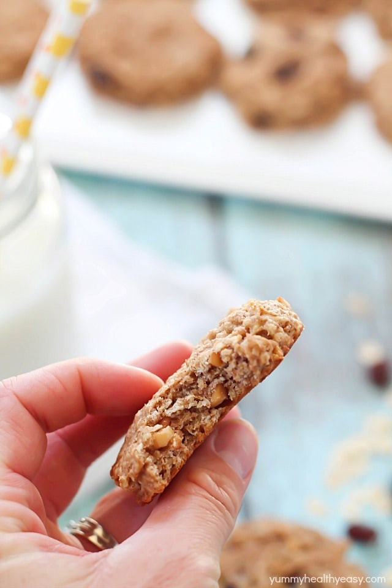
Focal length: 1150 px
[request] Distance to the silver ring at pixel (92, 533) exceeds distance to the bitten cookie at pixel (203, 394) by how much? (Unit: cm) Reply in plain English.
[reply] The range offset of the silver ring at pixel (92, 533) beyond the bitten cookie at pixel (203, 394) is 5.3 centimetres.
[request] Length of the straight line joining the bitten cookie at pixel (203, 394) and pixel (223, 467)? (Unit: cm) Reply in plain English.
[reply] From the bitten cookie at pixel (203, 394) to pixel (223, 467) it is 2.9 centimetres.
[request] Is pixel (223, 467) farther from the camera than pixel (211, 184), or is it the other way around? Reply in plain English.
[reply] Of pixel (223, 467) and pixel (211, 184), the camera is farther from pixel (211, 184).
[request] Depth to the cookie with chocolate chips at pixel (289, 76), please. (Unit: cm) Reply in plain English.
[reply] The cookie with chocolate chips at pixel (289, 76) has a depth from the camera of 62.4 centimetres.
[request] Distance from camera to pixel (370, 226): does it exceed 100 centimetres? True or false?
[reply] False.
